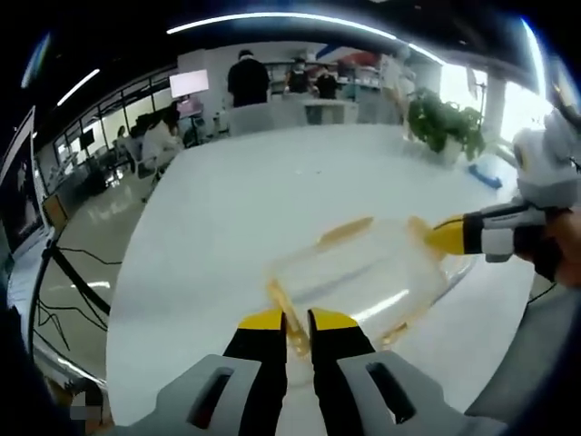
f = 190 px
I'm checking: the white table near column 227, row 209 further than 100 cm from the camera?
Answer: no
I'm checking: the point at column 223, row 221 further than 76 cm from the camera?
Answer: no
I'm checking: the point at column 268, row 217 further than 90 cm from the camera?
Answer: no
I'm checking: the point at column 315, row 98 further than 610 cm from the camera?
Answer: no
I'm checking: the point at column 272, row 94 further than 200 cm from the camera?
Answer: yes
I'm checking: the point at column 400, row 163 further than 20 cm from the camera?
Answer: yes
